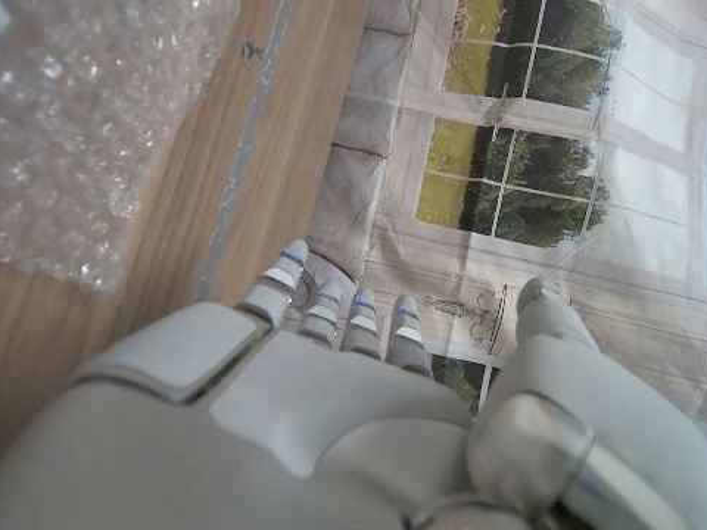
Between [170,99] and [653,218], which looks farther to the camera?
[653,218]

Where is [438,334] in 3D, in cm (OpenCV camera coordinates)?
(13.8, 10.4, 51.1)

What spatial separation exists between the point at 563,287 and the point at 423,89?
0.36 m

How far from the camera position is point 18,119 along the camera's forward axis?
0.11m

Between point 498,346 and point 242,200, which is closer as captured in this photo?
point 242,200

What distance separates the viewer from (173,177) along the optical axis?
0.599 feet

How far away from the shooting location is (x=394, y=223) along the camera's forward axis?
0.52 meters

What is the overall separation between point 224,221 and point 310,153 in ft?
0.65

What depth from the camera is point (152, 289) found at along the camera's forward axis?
0.19 meters

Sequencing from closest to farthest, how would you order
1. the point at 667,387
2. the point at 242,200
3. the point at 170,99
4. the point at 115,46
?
the point at 115,46, the point at 170,99, the point at 242,200, the point at 667,387

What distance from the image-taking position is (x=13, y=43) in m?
0.10

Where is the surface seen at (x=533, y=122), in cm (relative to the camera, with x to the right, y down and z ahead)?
(26.9, -19.5, 47.1)

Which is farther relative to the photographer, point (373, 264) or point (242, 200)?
point (373, 264)

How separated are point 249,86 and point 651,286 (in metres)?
0.57

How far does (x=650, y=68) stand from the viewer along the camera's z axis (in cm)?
47.9

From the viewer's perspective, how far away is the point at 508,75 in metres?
0.48

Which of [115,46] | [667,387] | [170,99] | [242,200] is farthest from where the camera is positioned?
[667,387]

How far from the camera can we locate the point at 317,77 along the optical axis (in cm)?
37.3

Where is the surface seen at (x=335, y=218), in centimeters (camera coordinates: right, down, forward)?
(-2.6, -6.7, 52.1)

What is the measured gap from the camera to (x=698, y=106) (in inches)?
19.16

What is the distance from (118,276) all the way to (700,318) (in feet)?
2.24

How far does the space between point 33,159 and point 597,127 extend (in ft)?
1.94

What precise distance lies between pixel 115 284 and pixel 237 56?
142 millimetres
